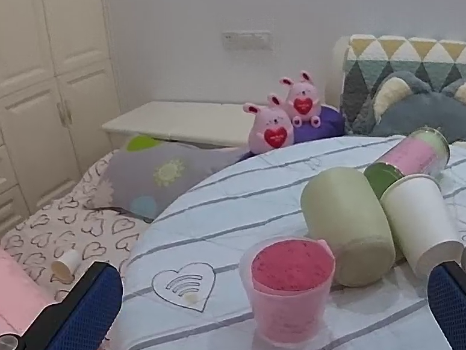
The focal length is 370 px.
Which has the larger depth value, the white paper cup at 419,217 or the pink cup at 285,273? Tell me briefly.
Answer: Farther: the white paper cup
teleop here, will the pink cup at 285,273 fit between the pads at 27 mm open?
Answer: Nope
